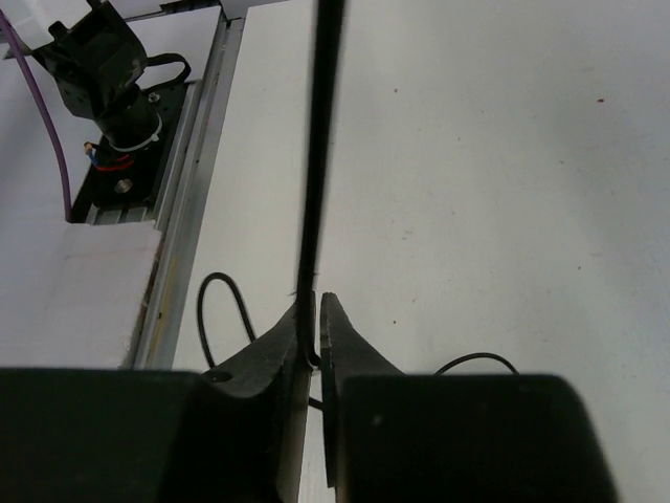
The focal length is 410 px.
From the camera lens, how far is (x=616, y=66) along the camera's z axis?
1.434ft

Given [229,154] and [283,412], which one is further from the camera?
[229,154]

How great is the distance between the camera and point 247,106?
1.644 ft

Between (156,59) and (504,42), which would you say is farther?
(156,59)

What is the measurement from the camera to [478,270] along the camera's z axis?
1.108 ft

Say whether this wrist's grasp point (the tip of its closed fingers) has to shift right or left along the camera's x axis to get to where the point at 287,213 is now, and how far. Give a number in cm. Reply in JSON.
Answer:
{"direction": "left", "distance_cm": 4.1}

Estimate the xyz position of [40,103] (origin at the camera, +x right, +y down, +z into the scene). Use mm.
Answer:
(-282, -147, 387)

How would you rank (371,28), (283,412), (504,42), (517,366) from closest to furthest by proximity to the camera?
(283,412)
(517,366)
(504,42)
(371,28)

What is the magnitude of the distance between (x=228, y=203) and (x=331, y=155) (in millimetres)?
118

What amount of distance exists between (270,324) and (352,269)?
0.274 feet

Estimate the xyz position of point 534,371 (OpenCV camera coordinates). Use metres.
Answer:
(0.142, 0.081, 0.290)

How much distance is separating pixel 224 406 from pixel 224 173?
0.429 metres

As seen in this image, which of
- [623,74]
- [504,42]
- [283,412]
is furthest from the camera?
[504,42]

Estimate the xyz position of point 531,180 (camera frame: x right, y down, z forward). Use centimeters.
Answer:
(18.1, -7.1, 37.6)

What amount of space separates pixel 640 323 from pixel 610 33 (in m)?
0.363

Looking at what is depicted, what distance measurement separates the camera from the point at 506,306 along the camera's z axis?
318mm

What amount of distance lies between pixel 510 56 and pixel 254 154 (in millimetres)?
318

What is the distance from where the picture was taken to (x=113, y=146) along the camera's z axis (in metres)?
0.465

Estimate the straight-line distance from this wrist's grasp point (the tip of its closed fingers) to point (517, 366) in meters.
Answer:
0.208

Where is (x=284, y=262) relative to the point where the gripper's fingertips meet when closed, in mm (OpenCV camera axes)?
(-40, -12, 223)

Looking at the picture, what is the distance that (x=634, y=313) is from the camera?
0.299 m

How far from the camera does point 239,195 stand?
16.72 inches

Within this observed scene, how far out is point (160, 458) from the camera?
0.032 meters

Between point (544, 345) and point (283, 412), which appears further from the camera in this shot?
point (544, 345)

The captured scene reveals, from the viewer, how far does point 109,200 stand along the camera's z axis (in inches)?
17.35

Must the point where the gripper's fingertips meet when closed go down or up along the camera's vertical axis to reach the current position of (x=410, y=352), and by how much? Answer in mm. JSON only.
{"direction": "down", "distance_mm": 55}

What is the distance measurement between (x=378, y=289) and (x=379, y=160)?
14.7 cm
